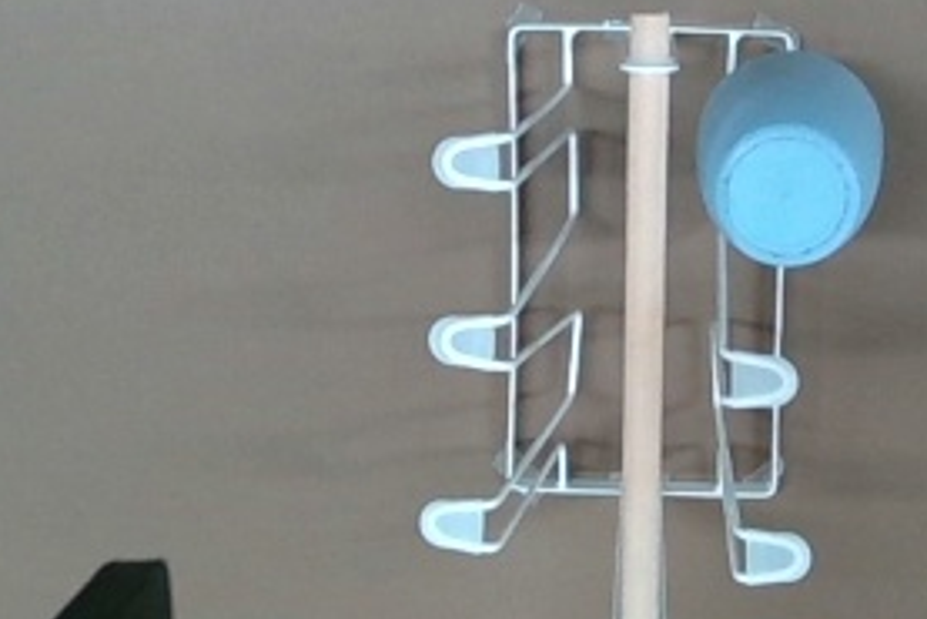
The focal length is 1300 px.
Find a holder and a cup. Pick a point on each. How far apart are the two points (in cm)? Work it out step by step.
Holder: pixel (634, 346), depth ≈ 45.6 cm
Cup: pixel (791, 158), depth ≈ 45.5 cm
Difference in the image plane ≈ 8.6 cm
Depth difference = 45.6 - 45.5 = 0.1 cm
Total distance = √(difference in the image plane² + depth difference²) = √(8.6² + 0.1²) = 8.6 cm
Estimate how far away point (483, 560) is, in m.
0.654
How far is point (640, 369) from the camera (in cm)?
45.7
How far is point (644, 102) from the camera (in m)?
0.442
